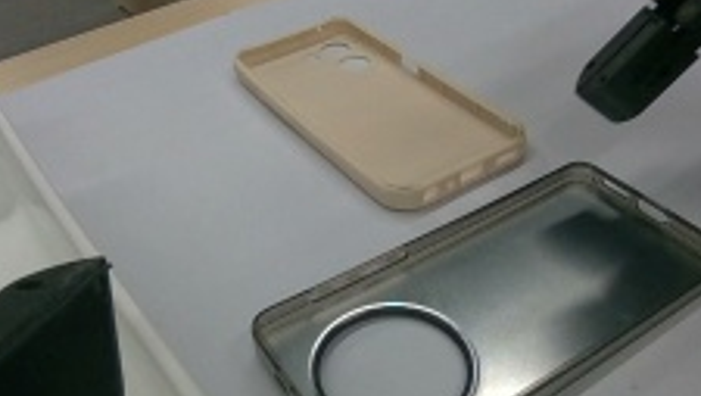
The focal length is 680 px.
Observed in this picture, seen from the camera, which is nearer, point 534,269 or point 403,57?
point 534,269

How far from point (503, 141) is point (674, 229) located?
0.09 m

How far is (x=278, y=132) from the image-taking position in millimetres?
344

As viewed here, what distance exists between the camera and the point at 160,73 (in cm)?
40.6

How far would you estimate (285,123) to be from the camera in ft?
1.16

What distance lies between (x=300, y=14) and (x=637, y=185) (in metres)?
0.26

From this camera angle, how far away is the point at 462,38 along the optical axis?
41.3 cm

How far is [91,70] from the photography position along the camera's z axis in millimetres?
415

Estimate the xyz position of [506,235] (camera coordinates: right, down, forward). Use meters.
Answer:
(0.063, 0.015, 0.272)

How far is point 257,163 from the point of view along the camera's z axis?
32.4 centimetres

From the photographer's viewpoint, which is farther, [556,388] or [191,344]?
[191,344]

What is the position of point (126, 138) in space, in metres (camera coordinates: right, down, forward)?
(-0.114, -0.030, 0.351)

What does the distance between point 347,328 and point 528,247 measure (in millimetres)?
81

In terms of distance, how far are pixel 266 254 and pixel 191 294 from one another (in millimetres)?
34

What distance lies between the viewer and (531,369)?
22.1 centimetres

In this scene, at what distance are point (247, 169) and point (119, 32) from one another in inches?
9.69

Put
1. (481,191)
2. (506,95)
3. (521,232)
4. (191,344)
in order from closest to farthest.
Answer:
1. (191,344)
2. (521,232)
3. (481,191)
4. (506,95)

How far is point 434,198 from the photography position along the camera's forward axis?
290 mm

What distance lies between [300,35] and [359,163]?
13.8 cm

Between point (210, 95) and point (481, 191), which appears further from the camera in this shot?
point (210, 95)

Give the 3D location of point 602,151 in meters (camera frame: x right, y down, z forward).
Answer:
(0.119, -0.022, 0.314)

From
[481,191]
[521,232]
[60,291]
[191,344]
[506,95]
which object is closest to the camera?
[60,291]

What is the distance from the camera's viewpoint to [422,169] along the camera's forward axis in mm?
309
